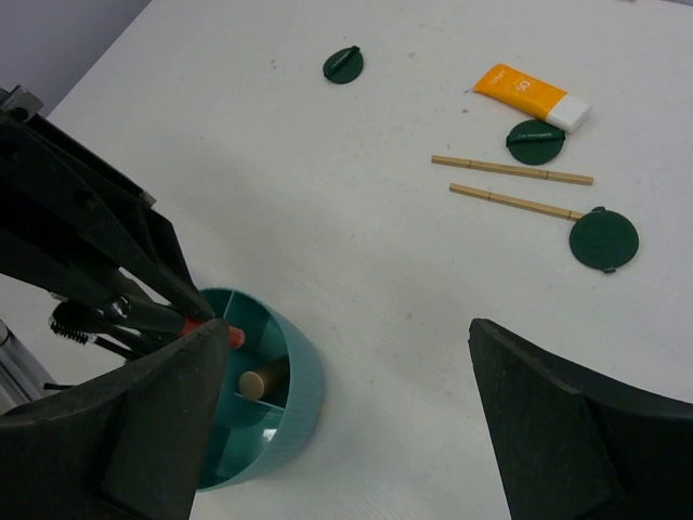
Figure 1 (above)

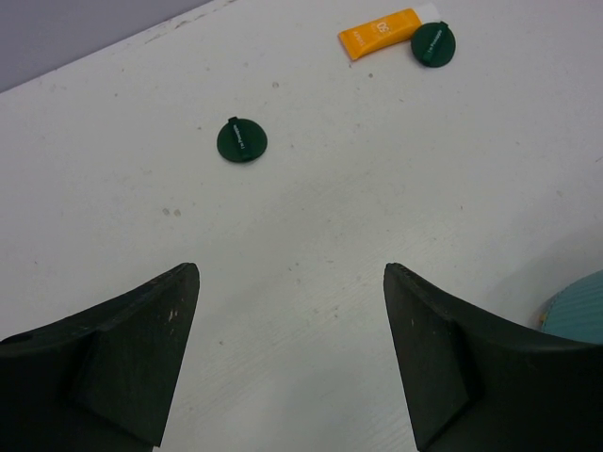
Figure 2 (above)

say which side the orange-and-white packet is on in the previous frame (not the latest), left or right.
right

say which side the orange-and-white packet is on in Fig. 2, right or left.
right

